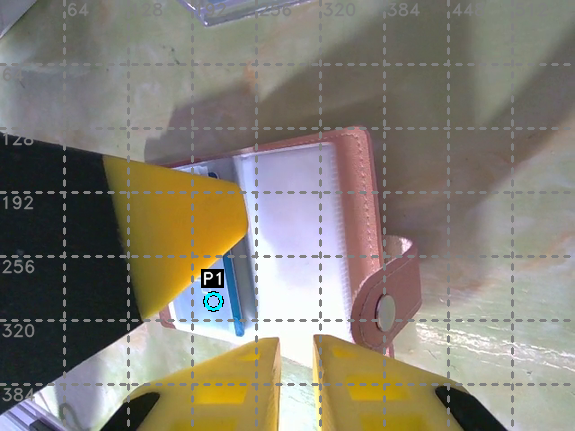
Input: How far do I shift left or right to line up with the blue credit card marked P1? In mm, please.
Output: 43 mm to the left
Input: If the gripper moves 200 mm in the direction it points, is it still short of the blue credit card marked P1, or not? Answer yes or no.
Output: No
